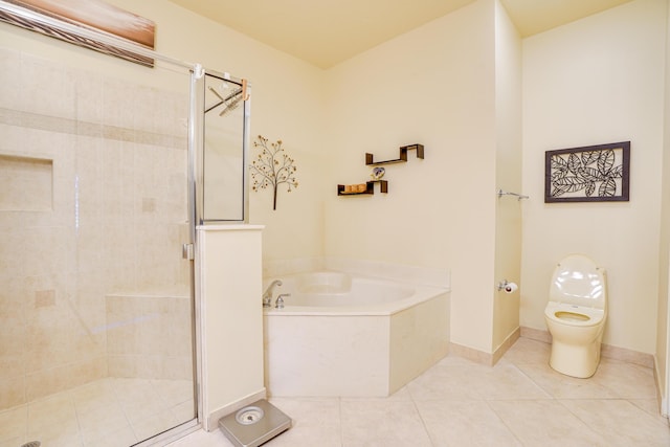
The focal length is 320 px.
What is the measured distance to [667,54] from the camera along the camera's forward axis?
2.21m

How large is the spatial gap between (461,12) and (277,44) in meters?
1.60

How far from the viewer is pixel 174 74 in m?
1.88

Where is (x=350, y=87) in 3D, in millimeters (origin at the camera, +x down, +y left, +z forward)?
(-1400, -156, 3307)

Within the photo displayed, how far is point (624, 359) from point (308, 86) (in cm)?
366

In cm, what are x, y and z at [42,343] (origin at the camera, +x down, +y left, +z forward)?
(71, 173, 191)

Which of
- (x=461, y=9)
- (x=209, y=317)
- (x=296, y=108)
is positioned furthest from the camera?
(x=296, y=108)

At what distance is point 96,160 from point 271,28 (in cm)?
176

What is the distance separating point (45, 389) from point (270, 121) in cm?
251

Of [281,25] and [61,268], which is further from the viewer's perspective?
[281,25]

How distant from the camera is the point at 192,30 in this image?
253 centimetres

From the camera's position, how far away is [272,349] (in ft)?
6.60

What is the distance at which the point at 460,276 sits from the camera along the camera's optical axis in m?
2.55

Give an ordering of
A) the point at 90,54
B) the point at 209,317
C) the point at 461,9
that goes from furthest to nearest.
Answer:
the point at 461,9
the point at 90,54
the point at 209,317

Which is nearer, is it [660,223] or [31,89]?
[31,89]

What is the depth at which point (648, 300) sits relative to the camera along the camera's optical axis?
7.85 feet

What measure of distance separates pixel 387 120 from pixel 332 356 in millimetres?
2096

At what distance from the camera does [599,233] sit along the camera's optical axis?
8.43ft

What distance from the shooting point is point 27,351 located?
187 centimetres

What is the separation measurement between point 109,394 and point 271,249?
1.58 meters

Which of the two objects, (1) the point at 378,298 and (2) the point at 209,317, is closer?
(2) the point at 209,317

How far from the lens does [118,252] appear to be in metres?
2.10

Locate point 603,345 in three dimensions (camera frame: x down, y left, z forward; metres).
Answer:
(0.98, -2.16, 2.58)
